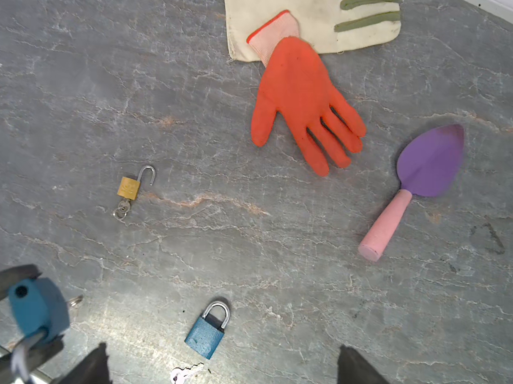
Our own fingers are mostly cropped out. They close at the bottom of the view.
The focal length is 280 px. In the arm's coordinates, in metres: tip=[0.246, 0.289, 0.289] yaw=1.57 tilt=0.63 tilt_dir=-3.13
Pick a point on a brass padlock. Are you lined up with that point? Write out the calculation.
Brass padlock: pixel (129, 185)
Going straight down, the gripper lands at: (221, 281)
Gap right in the picture: about -0.121 m
Gap up in the picture: about 0.116 m
Picture right, in the arm's axes = (cos(yaw), sin(yaw)) = (cos(1.57), sin(1.57)) = (0.001, 1.000)
Picture up, in the arm's axes = (-sin(yaw), cos(yaw)) = (-1.000, 0.001)
Move = gap right * picture right + gap up * picture up = -0.121 * (0.001, 1.000) + 0.116 * (-1.000, 0.001) = (-0.116, -0.121) m
Target = tip + move = (0.246, 0.289) + (-0.116, -0.121) = (0.130, 0.168) m
Length of the move = sqrt((-0.116)^2 + (-0.121)^2) = 0.168 m
Lined up (within 0.02 m)? 0.168 >= 0.02, so no
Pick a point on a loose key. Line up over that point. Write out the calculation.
Loose key: pixel (183, 376)
Going straight down, the gripper lands at: (221, 281)
Gap right in the picture: about -0.047 m
Gap up in the picture: about -0.108 m
Picture right, in the arm's axes = (cos(yaw), sin(yaw)) = (cos(1.57), sin(1.57)) = (0.001, 1.000)
Picture up, in the arm's axes = (-sin(yaw), cos(yaw)) = (-1.000, 0.001)
Move = gap right * picture right + gap up * picture up = -0.047 * (0.001, 1.000) + (-0.108) * (-1.000, 0.001) = (0.108, -0.047) m
Target = tip + move = (0.246, 0.289) + (0.108, -0.047) = (0.354, 0.242) m
Length of the move = sqrt(0.108^2 + (-0.047)^2) = 0.118 m
Lined up before moving (within 0.02 m)? 0.118 >= 0.02, so no
